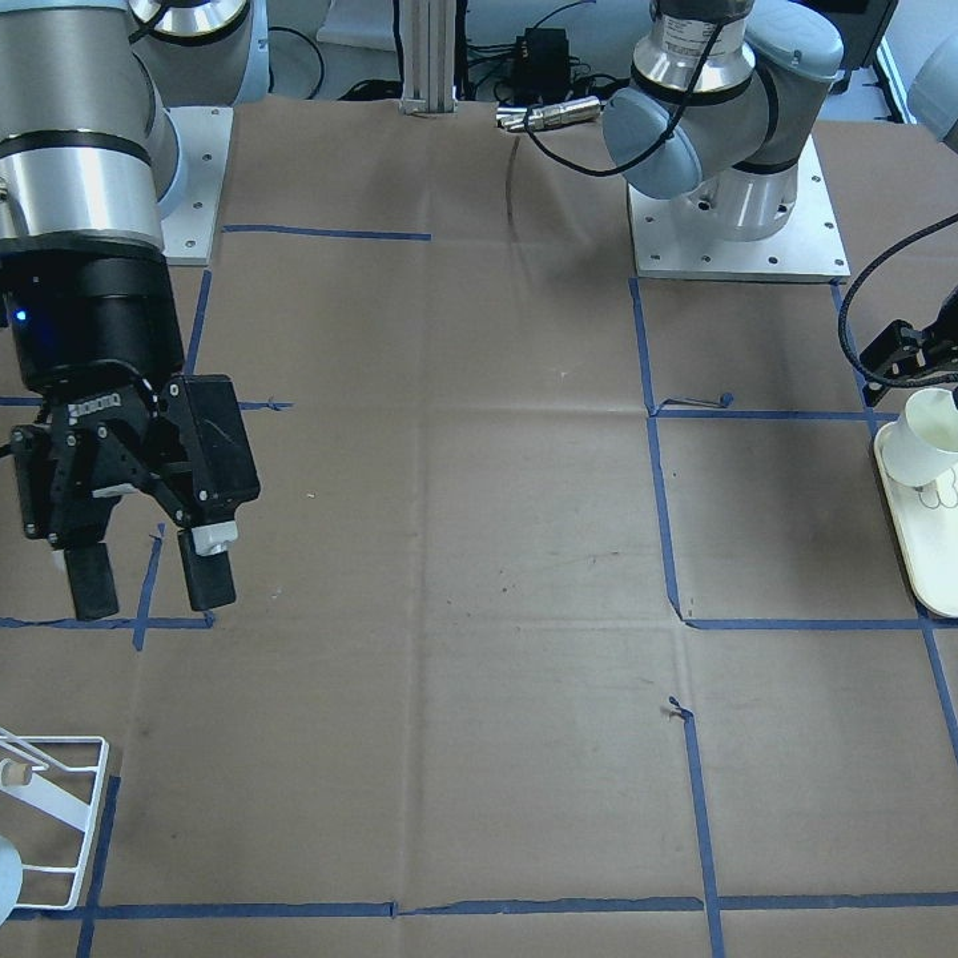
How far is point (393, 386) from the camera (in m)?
0.988
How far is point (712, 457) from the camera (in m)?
0.957
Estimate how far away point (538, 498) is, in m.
0.924
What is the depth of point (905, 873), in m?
0.765
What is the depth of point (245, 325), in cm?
101.7
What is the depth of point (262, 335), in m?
1.008
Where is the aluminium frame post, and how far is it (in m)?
(427, 27), 1.090 m
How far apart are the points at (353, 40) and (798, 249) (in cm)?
162.1
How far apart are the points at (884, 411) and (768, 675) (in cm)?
33.9
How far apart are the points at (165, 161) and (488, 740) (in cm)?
52.0
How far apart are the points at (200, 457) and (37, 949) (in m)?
0.525
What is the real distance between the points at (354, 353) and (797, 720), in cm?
57.6
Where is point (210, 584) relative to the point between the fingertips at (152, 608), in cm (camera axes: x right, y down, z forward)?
4.0, -1.6, -3.8
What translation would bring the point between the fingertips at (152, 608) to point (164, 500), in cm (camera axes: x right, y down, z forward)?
1.8, -5.3, -3.4
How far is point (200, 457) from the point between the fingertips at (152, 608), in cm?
9.7
